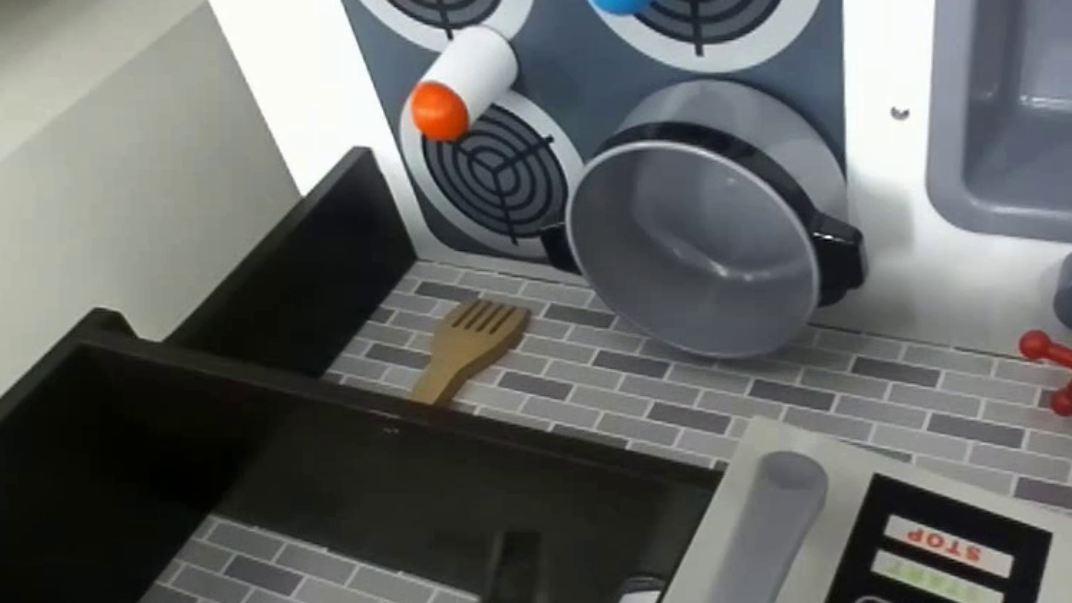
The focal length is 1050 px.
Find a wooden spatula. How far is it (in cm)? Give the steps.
Location: (484, 326)
Edges: (414, 386), (510, 304)
Size in pixels = sqrt((510 - 414)^2 + (386 - 304)^2) = 126 px
Real size ≈ 7.6 cm
Depth = focal length * real size / size in pixels = 1050 * 7.6 / 126 = 63.3 cm
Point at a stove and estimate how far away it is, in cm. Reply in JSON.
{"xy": [745, 20], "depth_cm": 45.1}
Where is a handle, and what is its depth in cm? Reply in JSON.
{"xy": [784, 498], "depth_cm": 28.3}
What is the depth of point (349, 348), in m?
0.626
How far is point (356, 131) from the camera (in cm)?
60.8
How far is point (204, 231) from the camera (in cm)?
90.2
